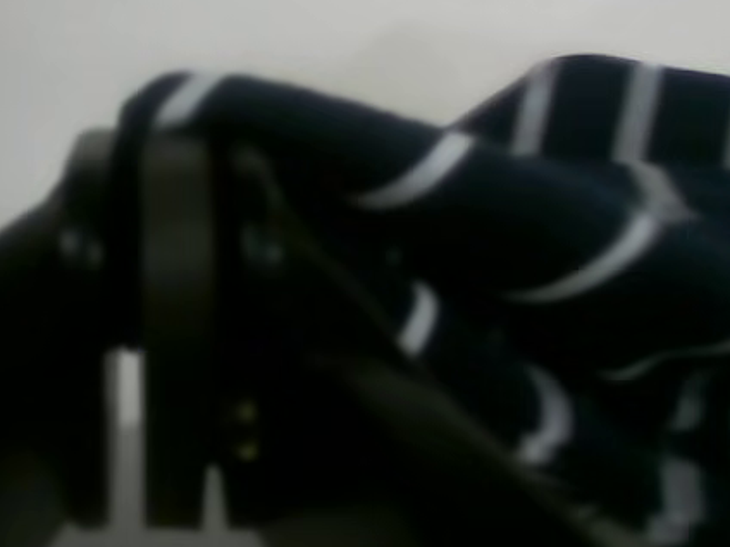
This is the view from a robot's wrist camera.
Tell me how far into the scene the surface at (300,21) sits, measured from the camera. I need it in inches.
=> Looking through the camera, the surface at (300,21) is about 12.6 inches away.
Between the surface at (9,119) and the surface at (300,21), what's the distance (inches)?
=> The distance separating the surface at (9,119) and the surface at (300,21) is roughly 4.1 inches.
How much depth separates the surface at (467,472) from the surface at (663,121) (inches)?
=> Measured from the camera, the surface at (663,121) sits behind the surface at (467,472) by 8.5 inches.
